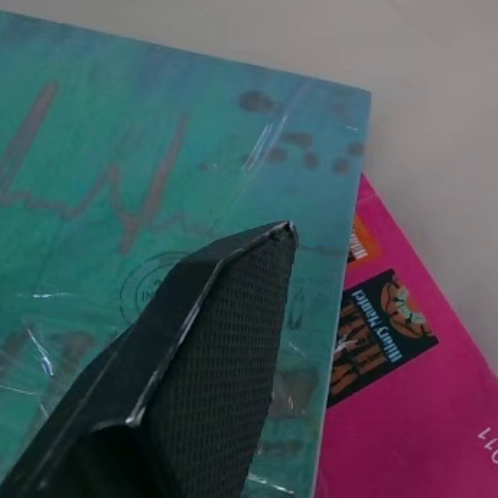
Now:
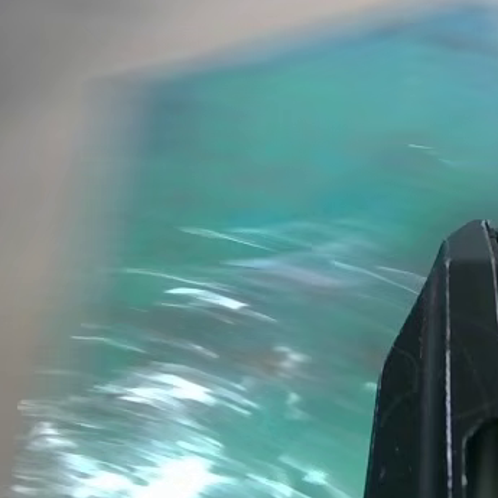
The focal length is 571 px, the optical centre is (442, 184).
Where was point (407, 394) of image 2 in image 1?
on the gripper
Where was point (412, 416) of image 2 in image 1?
on the gripper
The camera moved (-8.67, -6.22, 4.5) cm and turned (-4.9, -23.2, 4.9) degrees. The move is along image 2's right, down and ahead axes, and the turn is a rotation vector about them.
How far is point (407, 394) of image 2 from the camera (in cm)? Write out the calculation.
Match in image 1: it moves with the camera, so can't triangulate
Estimated depth ~ 5.9 cm
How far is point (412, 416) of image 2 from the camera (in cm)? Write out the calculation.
Match in image 1: it moves with the camera, so can't triangulate
Estimated depth ~ 5.7 cm
